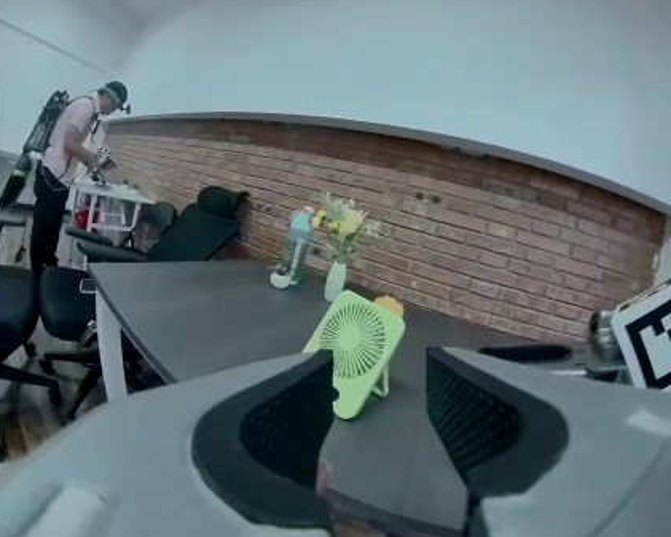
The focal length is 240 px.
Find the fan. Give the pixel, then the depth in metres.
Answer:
(354, 349), 0.357 metres

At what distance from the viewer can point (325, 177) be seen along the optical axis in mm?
1113

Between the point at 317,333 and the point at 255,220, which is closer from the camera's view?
the point at 317,333

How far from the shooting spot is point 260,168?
128.6cm

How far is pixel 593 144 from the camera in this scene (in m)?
0.486

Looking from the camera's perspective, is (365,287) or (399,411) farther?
(365,287)

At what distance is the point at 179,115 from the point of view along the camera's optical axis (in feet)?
4.936

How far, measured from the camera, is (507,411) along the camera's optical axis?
5.7cm

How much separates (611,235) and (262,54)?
6.676ft

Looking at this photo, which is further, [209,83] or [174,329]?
[209,83]

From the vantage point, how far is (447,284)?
910mm

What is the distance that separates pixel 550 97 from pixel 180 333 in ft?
4.331

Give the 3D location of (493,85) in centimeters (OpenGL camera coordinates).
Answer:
(58.3, 70.6, -62.9)

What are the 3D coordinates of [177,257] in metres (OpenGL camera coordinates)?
(-0.766, 0.035, -1.114)

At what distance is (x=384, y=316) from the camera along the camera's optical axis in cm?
35.4

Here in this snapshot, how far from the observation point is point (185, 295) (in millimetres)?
563

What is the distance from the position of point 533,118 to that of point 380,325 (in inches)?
36.61

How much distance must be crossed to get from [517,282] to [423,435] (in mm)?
779
